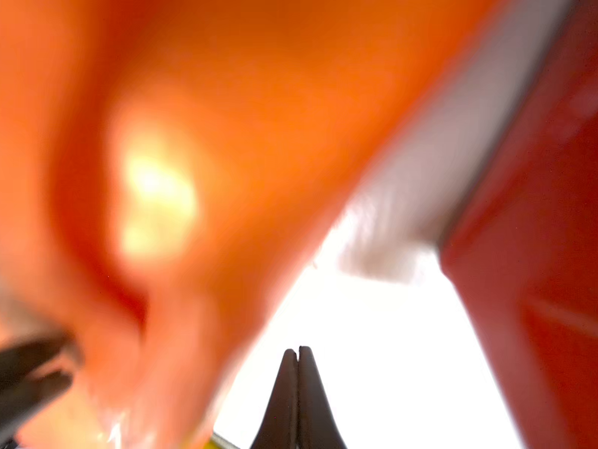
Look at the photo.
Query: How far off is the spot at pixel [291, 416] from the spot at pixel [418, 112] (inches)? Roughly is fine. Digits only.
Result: 3
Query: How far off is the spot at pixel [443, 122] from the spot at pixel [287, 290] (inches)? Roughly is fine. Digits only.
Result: 4
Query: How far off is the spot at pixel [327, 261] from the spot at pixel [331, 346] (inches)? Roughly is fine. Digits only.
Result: 2
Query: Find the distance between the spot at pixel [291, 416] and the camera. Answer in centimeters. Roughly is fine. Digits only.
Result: 6
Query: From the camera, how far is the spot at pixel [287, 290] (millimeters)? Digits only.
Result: 130
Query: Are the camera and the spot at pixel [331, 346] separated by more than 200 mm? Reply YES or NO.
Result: NO
